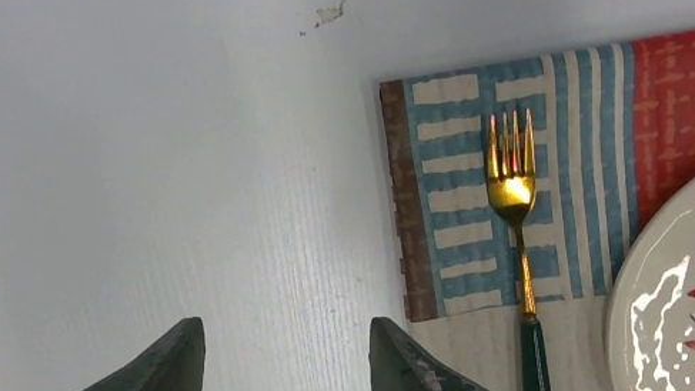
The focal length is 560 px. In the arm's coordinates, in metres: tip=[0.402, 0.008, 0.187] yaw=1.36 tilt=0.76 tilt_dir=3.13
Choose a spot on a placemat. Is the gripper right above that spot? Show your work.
Placemat: pixel (637, 114)
Going straight down, the gripper lands at: (343, 249)
Offset right in the image ≈ 0.145 m
Offset up in the image ≈ 0.070 m
Image right, in the arm's axes = (cos(yaw), sin(yaw)) = (cos(1.36), sin(1.36)) = (0.209, 0.978)
Image up, in the arm's axes = (-sin(yaw), cos(yaw)) = (-0.978, 0.209)
Move = offset right × image right + offset up × image up = 0.145 × (0.209, 0.978) + 0.070 × (-0.978, 0.209) = (-0.038, 0.156) m
New position = tip + move = (0.402, 0.008) + (-0.038, 0.156) = (0.364, 0.164) m
Distance to move = √((-0.038)² + 0.156²) = 0.161 m
Lined up (within 0.02 m)? 0.161 ≥ 0.02, so no
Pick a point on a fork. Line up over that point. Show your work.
Fork: pixel (510, 156)
Going straight down, the gripper lands at: (343, 249)
Offset right in the image ≈ 0.085 m
Offset up in the image ≈ 0.050 m
Image right, in the arm's axes = (cos(yaw), sin(yaw)) = (cos(1.36), sin(1.36)) = (0.209, 0.978)
Image up, in the arm's axes = (-sin(yaw), cos(yaw)) = (-0.978, 0.209)
Move = offset right × image right + offset up × image up = 0.085 × (0.209, 0.978) + 0.050 × (-0.978, 0.209) = (-0.031, 0.094) m
New position = tip + move = (0.402, 0.008) + (-0.031, 0.094) = (0.371, 0.102) m
Distance to move = √((-0.031)² + 0.094²) = 0.099 m
Already lined up (within 0.02 m)? 0.099 ≥ 0.02, so no
